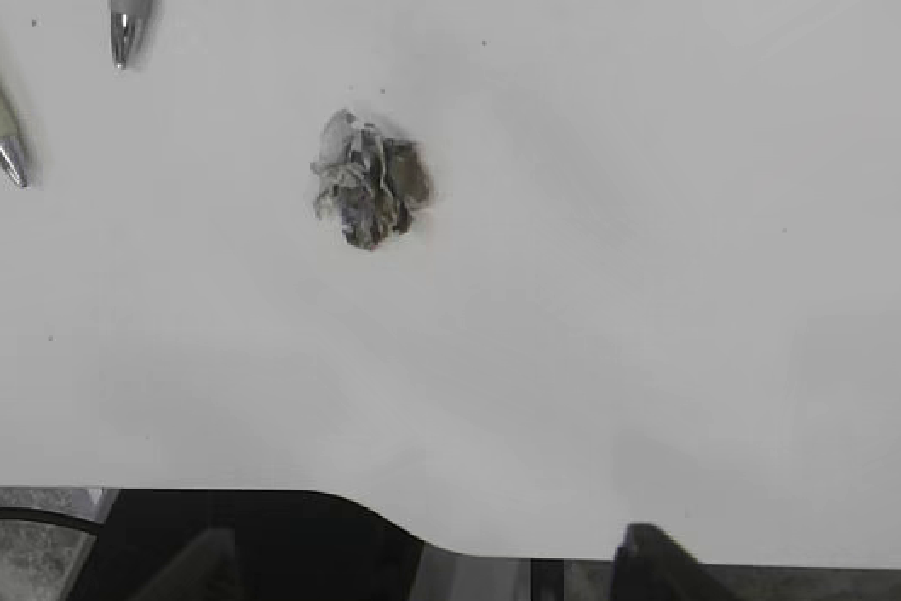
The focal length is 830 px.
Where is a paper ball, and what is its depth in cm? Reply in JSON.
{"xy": [370, 179], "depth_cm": 24.5}
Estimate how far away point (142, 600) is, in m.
0.096
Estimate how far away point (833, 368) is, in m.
0.264
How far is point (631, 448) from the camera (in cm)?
28.1
